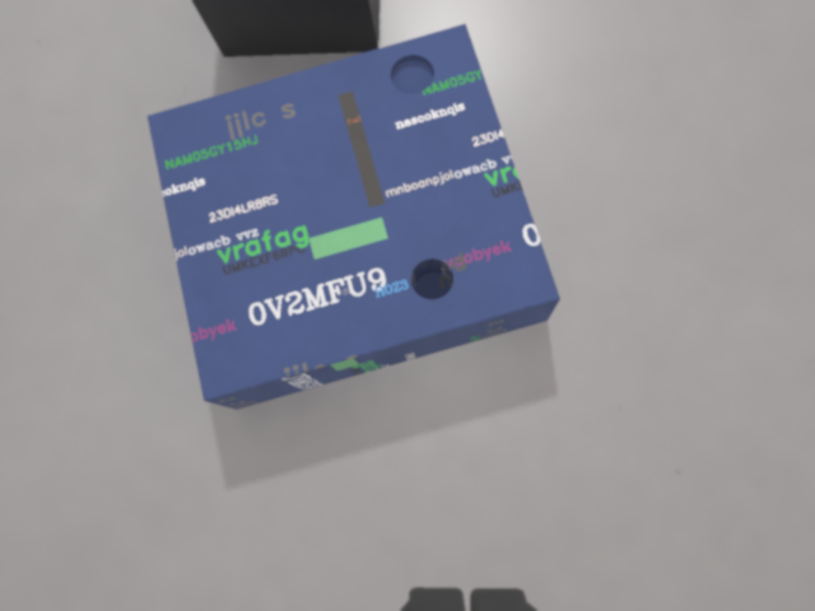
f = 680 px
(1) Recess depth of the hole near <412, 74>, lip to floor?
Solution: 0.4 cm
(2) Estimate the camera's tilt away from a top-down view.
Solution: 14°
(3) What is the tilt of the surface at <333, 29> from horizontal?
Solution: 90°
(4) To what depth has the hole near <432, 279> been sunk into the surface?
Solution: 1.7 cm
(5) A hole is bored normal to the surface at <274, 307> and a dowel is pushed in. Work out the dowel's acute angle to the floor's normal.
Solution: 0°
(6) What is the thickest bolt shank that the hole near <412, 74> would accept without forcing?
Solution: 1.6 cm
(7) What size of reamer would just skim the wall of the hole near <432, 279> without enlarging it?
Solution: 1.5 cm
